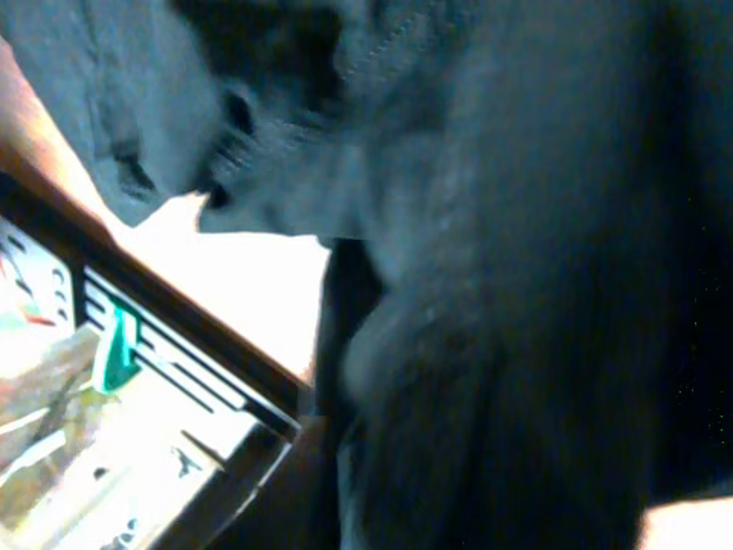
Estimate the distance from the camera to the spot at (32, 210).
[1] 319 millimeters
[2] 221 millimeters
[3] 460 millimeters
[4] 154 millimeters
1
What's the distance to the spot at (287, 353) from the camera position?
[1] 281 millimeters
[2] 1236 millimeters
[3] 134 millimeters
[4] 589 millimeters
1
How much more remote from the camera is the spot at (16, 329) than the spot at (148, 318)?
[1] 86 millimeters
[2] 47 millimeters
2
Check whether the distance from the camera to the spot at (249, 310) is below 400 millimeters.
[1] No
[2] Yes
2
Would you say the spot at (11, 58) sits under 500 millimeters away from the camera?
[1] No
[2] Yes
2
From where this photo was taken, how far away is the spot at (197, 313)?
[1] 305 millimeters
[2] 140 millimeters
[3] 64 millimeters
1
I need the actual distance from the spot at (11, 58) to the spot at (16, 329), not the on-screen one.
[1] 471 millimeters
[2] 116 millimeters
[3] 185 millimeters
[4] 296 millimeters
3
